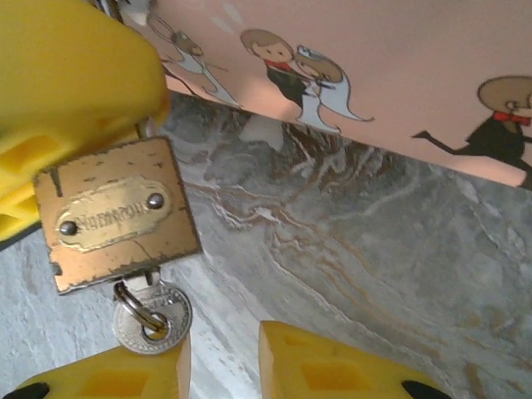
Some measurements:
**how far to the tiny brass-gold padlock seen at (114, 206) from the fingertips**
Around 44 mm, I'd say.

